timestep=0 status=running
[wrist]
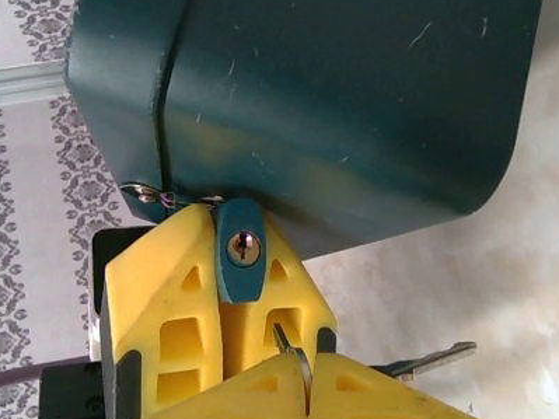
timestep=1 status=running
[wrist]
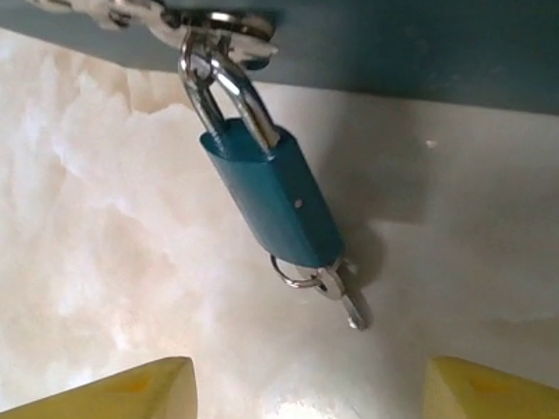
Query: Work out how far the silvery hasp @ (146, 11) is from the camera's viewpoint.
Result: About 0.067 meters.
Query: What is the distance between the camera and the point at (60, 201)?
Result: About 0.177 meters.
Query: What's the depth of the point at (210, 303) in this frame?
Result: About 0.139 meters.
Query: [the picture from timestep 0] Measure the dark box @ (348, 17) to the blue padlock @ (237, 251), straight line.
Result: About 0.065 meters.
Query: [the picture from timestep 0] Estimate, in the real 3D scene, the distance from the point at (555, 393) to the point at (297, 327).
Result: About 0.110 meters.
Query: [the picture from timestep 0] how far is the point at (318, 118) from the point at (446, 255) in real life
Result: About 0.180 meters.
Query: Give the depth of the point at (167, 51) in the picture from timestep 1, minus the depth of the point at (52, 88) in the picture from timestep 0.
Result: -0.705 meters.
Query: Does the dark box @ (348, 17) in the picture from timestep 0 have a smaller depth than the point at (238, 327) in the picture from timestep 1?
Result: Yes.
